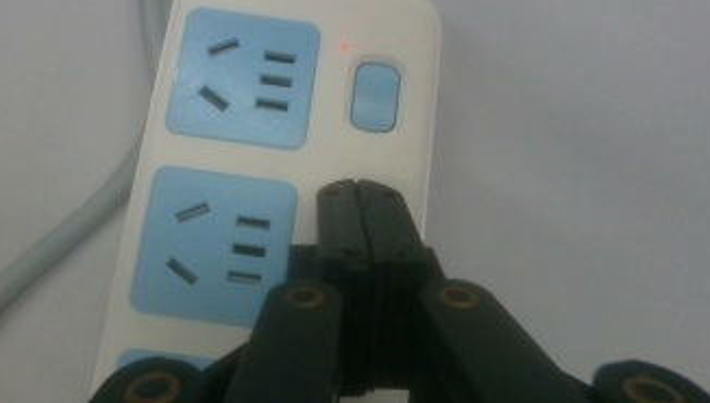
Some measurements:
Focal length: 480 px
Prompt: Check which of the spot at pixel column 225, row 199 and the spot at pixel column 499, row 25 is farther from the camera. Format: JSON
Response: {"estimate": "spot at pixel column 499, row 25"}

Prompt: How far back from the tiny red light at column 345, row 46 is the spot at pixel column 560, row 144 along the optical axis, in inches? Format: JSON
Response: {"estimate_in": 1.3}

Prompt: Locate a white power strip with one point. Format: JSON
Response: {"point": [288, 147]}

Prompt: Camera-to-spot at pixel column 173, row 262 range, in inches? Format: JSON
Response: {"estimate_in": 4.1}

